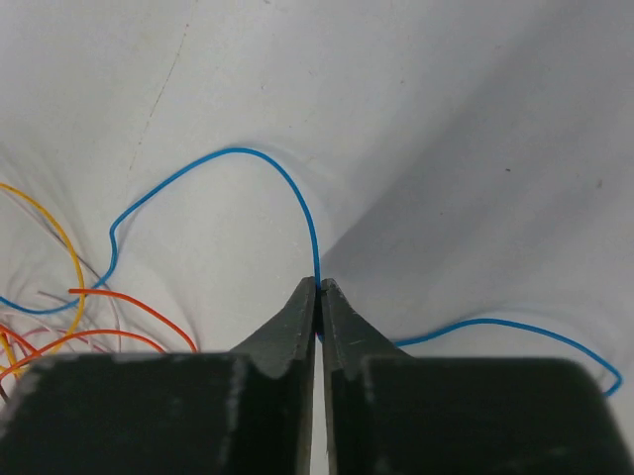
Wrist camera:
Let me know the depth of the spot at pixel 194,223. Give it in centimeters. 16.4cm
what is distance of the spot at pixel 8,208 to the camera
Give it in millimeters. 181mm
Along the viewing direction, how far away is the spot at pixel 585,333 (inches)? 5.7in
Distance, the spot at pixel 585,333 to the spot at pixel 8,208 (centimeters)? 25.6cm
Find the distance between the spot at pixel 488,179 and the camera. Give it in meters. 0.139m
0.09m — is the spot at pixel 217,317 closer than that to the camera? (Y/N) N
